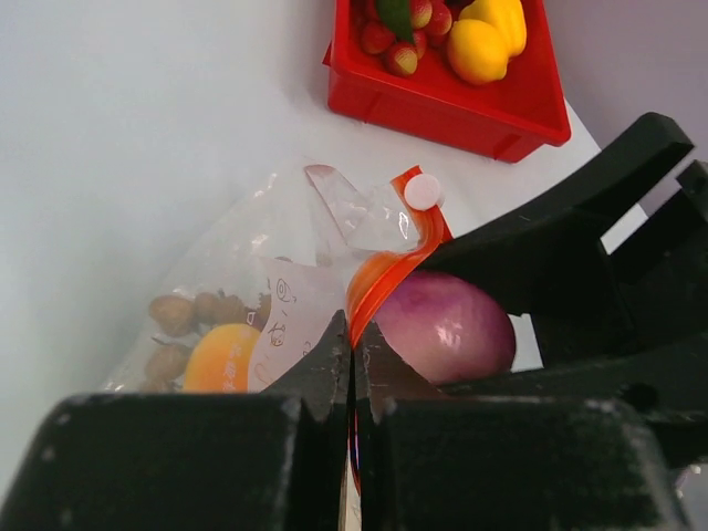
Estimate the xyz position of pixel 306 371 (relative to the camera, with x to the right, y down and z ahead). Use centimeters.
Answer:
(-1.0, 2.3, 9.2)

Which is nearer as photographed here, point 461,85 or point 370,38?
point 370,38

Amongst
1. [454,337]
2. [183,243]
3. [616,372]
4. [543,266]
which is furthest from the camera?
[183,243]

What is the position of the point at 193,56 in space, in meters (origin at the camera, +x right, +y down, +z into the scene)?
(-0.161, -0.203, 0.434)

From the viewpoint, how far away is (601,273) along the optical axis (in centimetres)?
17.6

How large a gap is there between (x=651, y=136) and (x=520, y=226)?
0.052m

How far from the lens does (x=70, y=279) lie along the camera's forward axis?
0.320m

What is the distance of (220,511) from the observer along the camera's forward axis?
1.17 inches

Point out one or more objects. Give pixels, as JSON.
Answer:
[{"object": "red-orange zipper strip", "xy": [382, 277]}]

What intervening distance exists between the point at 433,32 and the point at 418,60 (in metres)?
0.037

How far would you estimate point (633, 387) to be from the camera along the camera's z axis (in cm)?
12.2

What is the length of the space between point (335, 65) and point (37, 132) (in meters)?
0.259

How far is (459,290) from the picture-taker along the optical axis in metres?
0.168

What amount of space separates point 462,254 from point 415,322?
0.041 m

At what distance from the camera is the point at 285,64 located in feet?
1.563

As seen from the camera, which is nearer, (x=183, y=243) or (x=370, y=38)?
(x=183, y=243)

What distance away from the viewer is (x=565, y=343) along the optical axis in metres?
0.190

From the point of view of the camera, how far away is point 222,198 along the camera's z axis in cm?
38.9
